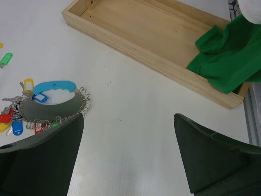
Query: Which is closer to the camera if you compare the spot at (x=116, y=85) and the green cloth at (x=228, y=63)?
Result: Going with the green cloth at (x=228, y=63).
Query: Which is closer to the camera if you compare the spot at (x=204, y=148) and the spot at (x=150, y=147)?
Result: Going with the spot at (x=204, y=148).
Query: Which is closer to the camera if you compare the spot at (x=140, y=144) and the spot at (x=167, y=42)?
Result: Going with the spot at (x=140, y=144).
Query: Tell me the distance from the viewpoint to the spot at (x=124, y=78). I need it in m. Roughly is fine.
Result: That's 0.45 metres.
Query: So how far is the spot at (x=204, y=148) from the green cloth at (x=228, y=63), in m? Roughly is fine.
Result: 0.34 metres
Query: what's the real distance the spot at (x=140, y=144) to the spot at (x=116, y=85)
I need it in m. Roughly is fine.
Result: I get 0.17 metres.
